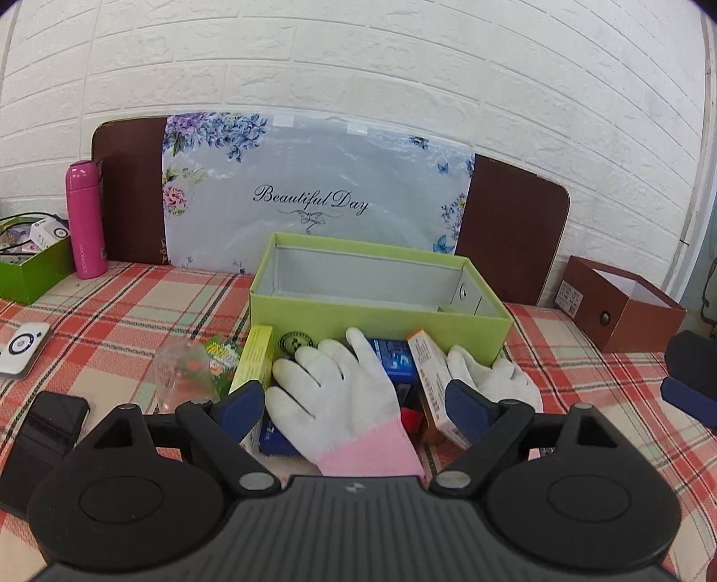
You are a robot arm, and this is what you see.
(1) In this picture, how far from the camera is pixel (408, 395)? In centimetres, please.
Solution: 30.2
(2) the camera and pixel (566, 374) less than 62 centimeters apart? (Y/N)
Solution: Y
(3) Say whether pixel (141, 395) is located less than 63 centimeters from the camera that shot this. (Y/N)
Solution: Y
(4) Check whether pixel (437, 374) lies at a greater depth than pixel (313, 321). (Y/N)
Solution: N
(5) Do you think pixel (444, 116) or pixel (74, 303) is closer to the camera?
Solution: pixel (74, 303)
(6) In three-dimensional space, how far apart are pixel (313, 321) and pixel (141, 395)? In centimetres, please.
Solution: 19.3
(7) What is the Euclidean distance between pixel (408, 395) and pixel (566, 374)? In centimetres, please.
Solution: 27.8
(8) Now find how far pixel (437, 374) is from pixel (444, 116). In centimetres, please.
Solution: 40.0
